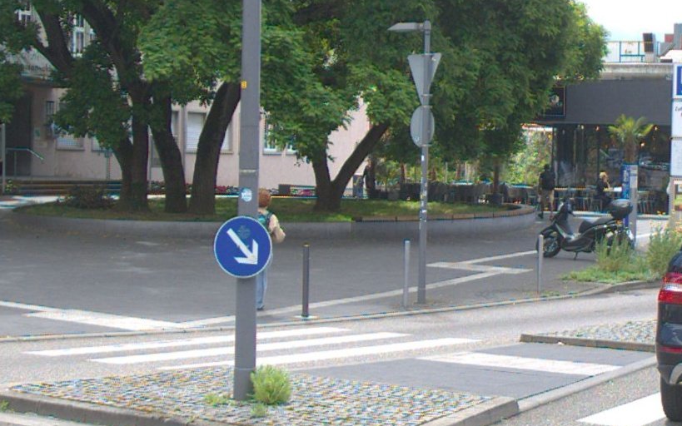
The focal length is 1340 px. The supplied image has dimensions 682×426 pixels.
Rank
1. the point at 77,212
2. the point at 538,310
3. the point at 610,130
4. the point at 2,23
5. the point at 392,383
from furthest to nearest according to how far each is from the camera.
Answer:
the point at 610,130 > the point at 77,212 > the point at 2,23 > the point at 538,310 > the point at 392,383

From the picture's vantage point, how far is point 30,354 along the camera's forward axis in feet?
45.8

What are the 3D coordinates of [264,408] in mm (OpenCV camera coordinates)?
(-501, 1236, 9021)

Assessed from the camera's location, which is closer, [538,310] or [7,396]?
[7,396]

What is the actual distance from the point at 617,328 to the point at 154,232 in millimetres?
15290

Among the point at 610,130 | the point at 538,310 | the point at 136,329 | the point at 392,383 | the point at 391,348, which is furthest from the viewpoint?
the point at 610,130

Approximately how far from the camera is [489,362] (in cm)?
1340

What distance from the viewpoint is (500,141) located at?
36.7 metres

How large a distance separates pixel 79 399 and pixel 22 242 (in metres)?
18.1

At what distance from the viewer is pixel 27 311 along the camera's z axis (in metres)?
17.6

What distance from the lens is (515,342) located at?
1547cm

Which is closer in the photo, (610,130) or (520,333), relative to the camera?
(520,333)

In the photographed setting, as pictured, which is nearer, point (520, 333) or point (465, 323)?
point (520, 333)

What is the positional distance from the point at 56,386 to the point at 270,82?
16243 millimetres

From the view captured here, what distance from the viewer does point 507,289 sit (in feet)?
74.0

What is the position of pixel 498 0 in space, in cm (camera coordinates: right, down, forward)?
(354, -458, 3015)

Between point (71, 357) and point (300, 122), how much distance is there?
13.7m

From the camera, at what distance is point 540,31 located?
30.4m

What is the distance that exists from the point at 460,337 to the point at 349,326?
2.02 metres

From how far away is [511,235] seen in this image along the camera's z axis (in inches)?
1387

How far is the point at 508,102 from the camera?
30019mm

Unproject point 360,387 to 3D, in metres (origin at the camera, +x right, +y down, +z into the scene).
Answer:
(0.16, 1.31, 10.64)

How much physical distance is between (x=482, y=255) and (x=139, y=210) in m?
10.7
